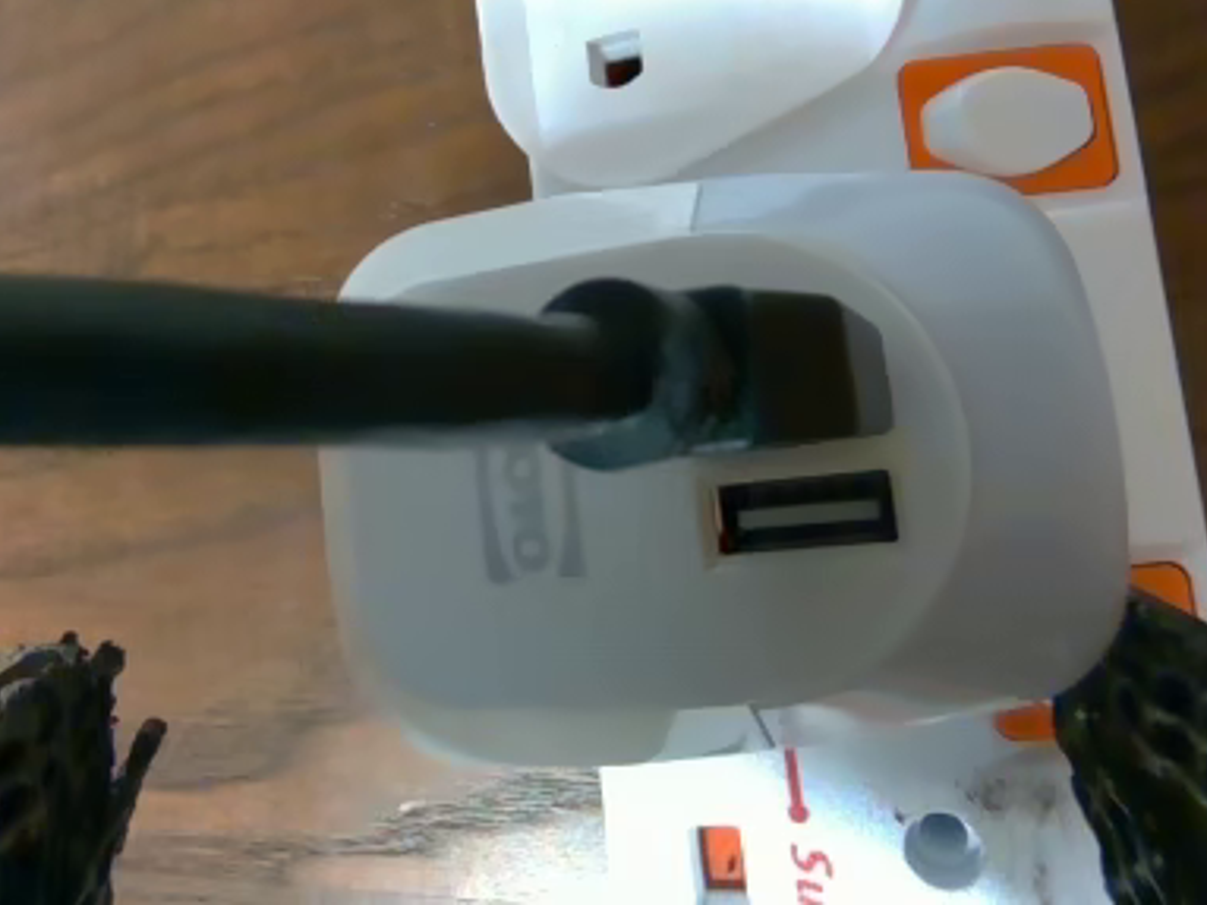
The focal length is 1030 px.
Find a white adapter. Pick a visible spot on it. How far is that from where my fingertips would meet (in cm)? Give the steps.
Where the fingertips would meet: pixel (539, 708), depth ~ 9.5 cm
White adapter: pixel (584, 607), depth ~ 8.3 cm
Ahead = object depth - fingertip depth = 8.3 - 9.5 = -1.2 cm
Right of the fingertips ~ 0.4 cm
Down from the fingertips ~ -1.3 cm
Distance = sqrt(ahead**2 + right**2 + down**2) = sqrt((-1.2)**2 + 0.4**2 + (-1.3)**2) = 1.8 cm
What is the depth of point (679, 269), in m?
0.082
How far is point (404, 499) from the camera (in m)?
0.089
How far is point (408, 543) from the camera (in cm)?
8.9
